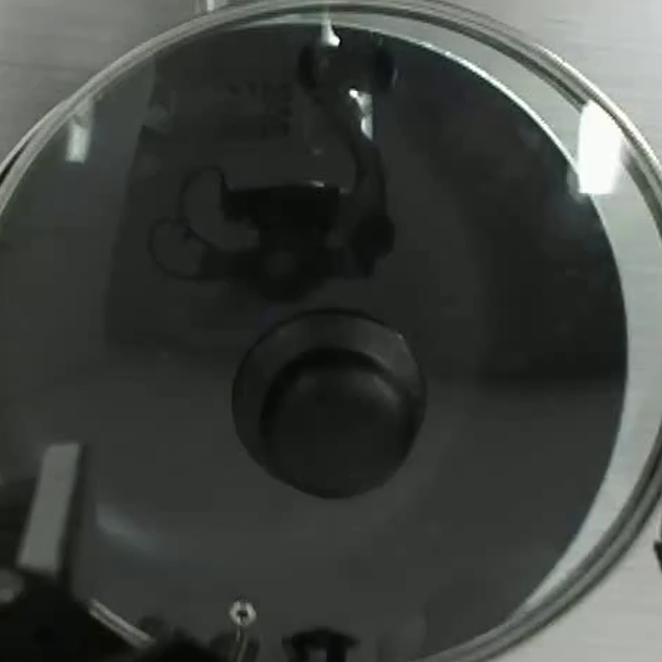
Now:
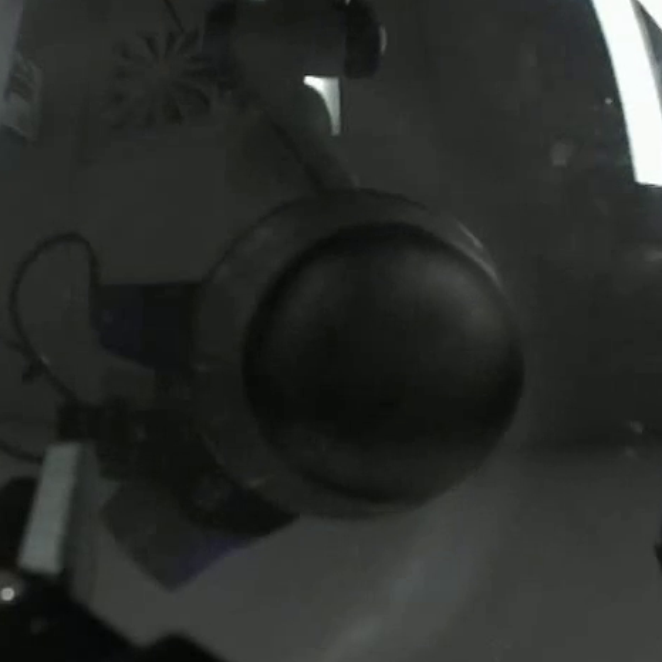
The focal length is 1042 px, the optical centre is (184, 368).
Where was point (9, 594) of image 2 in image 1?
on the gripper
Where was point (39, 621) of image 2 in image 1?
on the gripper
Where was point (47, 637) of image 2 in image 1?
on the gripper
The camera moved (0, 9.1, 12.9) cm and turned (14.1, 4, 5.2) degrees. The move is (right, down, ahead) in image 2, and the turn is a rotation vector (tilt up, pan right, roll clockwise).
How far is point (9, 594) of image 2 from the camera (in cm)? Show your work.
In image 1: it moves with the camera, so can't triangulate
Estimated depth ~ 11.3 cm
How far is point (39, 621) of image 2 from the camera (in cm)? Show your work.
In image 1: it moves with the camera, so can't triangulate
Estimated depth ~ 11.0 cm
